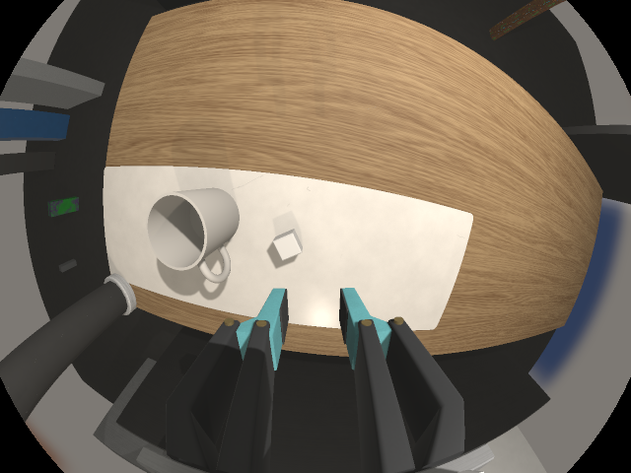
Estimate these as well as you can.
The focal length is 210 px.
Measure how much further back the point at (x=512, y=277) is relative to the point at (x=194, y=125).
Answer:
~3.0 in
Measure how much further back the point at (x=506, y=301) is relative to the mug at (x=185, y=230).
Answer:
~3.1 in
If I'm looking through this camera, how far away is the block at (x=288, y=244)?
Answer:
~10.4 in
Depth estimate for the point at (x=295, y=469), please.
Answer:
~11.1 in
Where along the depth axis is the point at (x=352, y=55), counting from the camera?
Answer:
~9.0 in
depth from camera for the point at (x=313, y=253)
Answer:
~11.7 in
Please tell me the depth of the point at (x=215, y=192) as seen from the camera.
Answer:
~9.5 in
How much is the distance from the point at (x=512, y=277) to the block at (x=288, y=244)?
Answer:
~18.7 in
